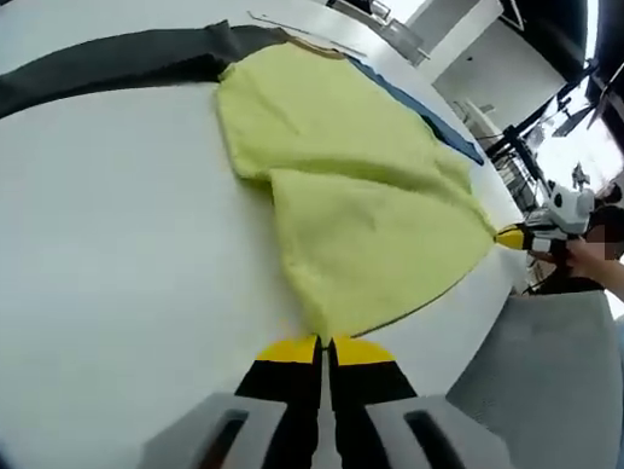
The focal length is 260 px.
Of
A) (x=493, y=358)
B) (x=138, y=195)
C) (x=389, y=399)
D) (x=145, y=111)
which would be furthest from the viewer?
(x=493, y=358)

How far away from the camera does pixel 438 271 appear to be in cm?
20.5

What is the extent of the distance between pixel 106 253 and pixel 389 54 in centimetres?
88.7

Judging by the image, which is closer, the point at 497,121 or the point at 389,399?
the point at 389,399

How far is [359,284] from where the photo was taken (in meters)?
0.152

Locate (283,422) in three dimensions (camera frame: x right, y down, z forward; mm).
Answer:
(-8, 49, 53)

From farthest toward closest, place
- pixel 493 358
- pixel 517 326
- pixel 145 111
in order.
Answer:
pixel 517 326 > pixel 493 358 > pixel 145 111

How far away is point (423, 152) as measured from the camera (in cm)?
29.6

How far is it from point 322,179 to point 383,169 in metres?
0.070

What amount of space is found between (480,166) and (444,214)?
1.284 feet

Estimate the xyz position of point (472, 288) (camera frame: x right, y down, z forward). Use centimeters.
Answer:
(16.8, 5.8, 22.5)

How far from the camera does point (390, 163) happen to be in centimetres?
21.5

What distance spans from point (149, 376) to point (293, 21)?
0.583 meters

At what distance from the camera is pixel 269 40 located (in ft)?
0.866

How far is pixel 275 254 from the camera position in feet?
0.455

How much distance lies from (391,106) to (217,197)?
314mm

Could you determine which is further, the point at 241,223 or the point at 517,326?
the point at 517,326

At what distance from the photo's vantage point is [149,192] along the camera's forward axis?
0.115 metres

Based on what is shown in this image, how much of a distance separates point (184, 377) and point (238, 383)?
2.5 cm

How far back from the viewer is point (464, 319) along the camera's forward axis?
0.195m

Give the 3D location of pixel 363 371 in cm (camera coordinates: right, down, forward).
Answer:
(1.7, 4.7, 7.7)

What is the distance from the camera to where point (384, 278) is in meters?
0.166

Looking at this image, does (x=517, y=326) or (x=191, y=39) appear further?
(x=517, y=326)
